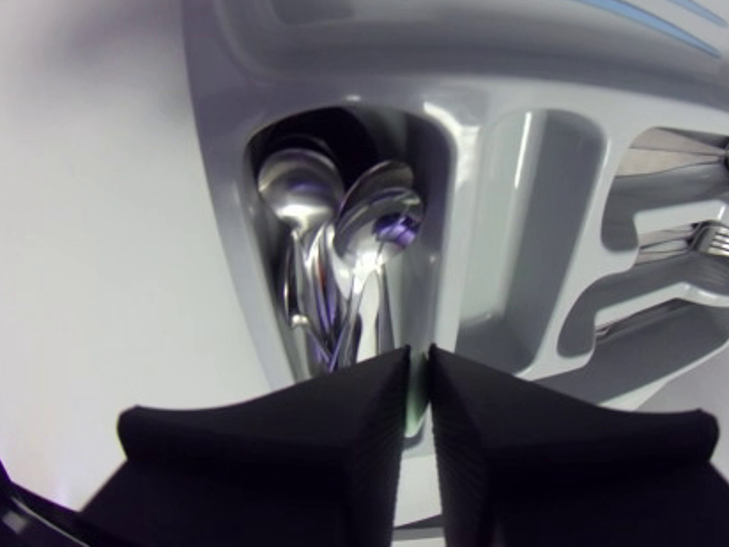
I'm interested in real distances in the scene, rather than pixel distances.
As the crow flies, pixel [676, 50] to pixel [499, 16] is 10.4 centimeters.
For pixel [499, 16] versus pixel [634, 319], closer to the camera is pixel [499, 16].
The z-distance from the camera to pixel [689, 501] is 3.0 centimeters.
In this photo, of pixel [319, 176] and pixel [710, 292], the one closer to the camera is pixel [319, 176].
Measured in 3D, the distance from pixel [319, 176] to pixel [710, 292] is 26.7 centimeters.
